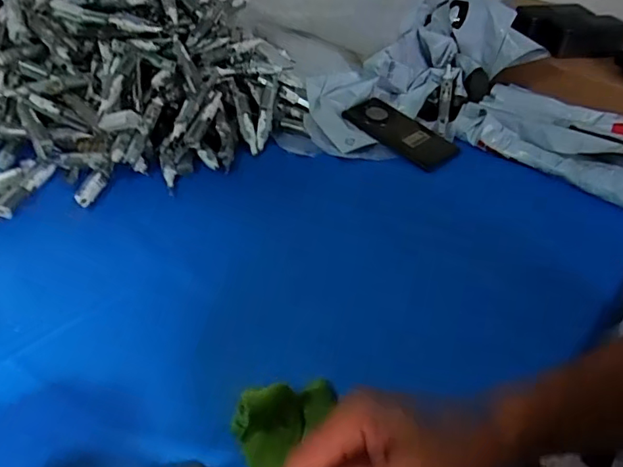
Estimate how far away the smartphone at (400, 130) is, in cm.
72.7
